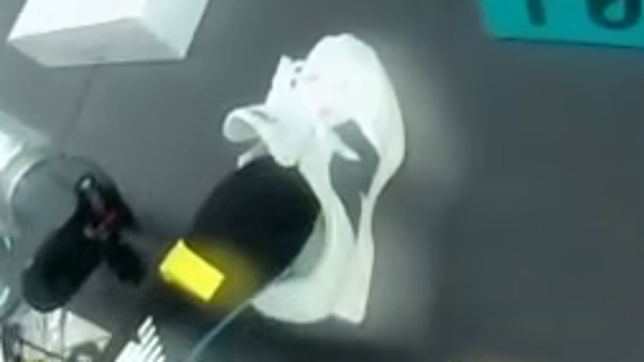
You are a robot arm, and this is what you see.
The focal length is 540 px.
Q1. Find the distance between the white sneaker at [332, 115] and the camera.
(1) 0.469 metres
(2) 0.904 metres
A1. (1) 0.469 metres

